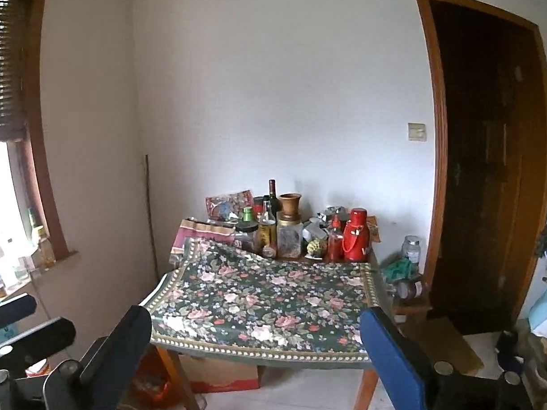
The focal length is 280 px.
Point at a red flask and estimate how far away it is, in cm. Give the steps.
Location: (356, 237)
Opposite edges: (356, 208), (356, 262)
Span in the image = 262 - 208 = 54 px
Real span ≈ 19.5 cm
Distance = focal length · real span / span in the image = 280 · 19.5 / 54 = 101.1 cm
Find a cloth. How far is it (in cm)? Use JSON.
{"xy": [230, 302], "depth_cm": 82.3}
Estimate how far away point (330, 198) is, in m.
1.277
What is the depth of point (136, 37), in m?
1.177
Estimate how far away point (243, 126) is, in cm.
125.2
